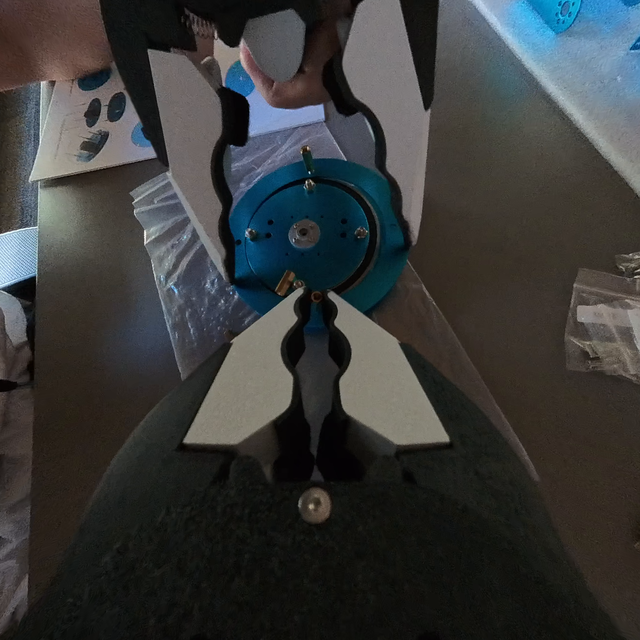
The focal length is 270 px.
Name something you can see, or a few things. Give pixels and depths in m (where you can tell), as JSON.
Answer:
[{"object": "upright brass standoff", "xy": [316, 295]}, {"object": "printed sheet", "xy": [93, 114], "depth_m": 0.274}]

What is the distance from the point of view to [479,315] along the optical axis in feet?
0.552

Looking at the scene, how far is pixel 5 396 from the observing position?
291 mm

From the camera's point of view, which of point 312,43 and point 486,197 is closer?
point 312,43

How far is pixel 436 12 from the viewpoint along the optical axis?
0.094 m

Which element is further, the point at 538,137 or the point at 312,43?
the point at 538,137

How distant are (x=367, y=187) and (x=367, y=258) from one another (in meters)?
0.052

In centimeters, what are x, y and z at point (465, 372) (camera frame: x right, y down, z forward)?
(8.7, 3.1, 16.1)

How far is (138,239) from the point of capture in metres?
0.224

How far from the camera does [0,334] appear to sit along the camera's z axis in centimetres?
31.5

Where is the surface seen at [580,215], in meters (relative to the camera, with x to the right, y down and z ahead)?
(0.170, -0.068, 0.175)

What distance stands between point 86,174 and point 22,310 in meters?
0.267

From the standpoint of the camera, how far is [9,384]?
0.274 metres

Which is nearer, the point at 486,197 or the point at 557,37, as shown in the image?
the point at 486,197

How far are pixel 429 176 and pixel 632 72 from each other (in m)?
0.160

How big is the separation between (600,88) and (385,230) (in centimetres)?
19.8

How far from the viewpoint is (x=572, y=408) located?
5.81 inches

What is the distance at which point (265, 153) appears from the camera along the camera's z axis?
22.9 cm
